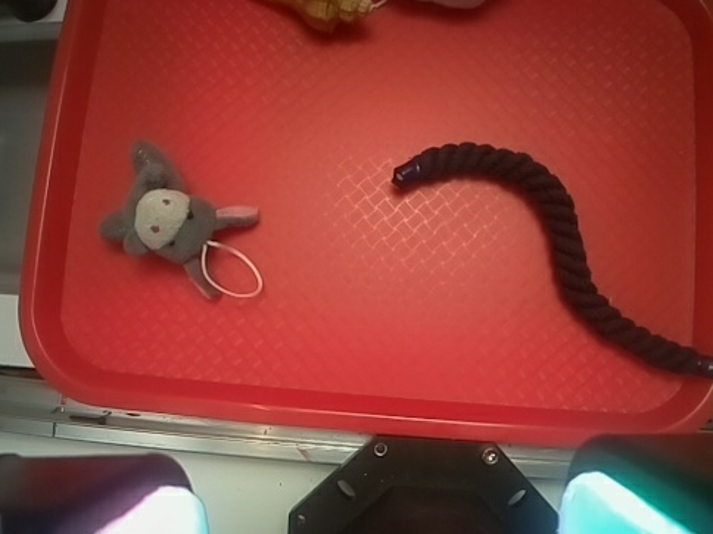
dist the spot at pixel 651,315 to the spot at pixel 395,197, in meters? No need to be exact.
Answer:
about 0.16 meters
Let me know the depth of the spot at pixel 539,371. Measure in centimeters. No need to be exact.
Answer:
about 27 centimeters
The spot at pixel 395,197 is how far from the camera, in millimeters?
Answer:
about 285 millimeters
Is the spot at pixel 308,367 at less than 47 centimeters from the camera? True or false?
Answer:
true
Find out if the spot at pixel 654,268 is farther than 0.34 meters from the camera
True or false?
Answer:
false
